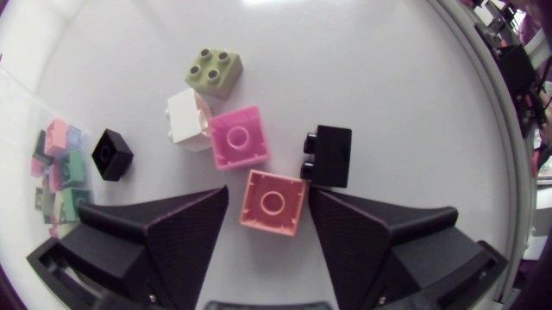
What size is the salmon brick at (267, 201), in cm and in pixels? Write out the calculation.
True size: about 3.2 cm
Edge pixels: (245, 197), (301, 209)
Size in pixels = sqrt((301 - 245)^2 + (209 - 197)^2) = 57 px
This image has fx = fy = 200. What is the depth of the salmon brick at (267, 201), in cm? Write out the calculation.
Distance from the camera = focal length * true size / size in pixels = 200 * 3.2 / 57 = 11.2 cm
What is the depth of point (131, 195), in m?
0.132
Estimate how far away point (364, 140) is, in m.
0.126
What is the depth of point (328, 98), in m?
0.135
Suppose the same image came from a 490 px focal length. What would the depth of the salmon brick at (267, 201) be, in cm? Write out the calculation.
Distance from the camera = focal length * true size / size in pixels = 490 * 3.2 / 57 = 27.5 cm
